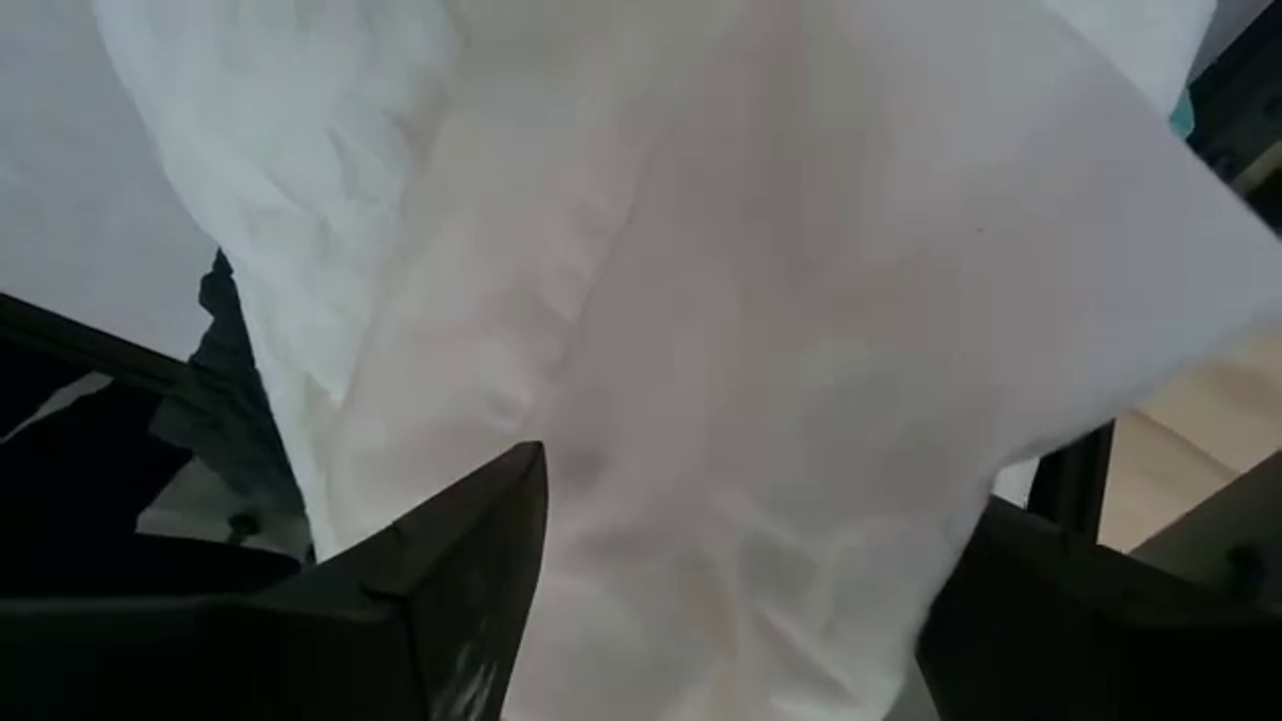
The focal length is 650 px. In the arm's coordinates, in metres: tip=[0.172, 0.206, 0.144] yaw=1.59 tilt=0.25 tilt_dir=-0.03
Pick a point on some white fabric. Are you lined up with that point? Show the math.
White fabric: pixel (782, 249)
Spot straight below the gripper: (703, 451)
Gap right in the picture ≈ 0.013 m
Gap up in the picture ≈ 0.030 m
Picture right, in the arm's axes = (cos(yaw), sin(yaw)) = (cos(1.59), sin(1.59)) = (-0.019, 1.000)
Picture up, in the arm's axes = (-sin(yaw), cos(yaw)) = (-1.000, -0.019)
Move = gap right × picture right + gap up × picture up = 0.013 × (-0.019, 1.000) + 0.030 × (-1.000, -0.019) = (-0.030, 0.012) m
New position = tip + move = (0.172, 0.206) + (-0.030, 0.012) = (0.142, 0.218) m
Length of the move = √((-0.030)² + 0.012²) = 0.032 m
Lined up (within 0.02 m)? 0.032 ≥ 0.02, so no
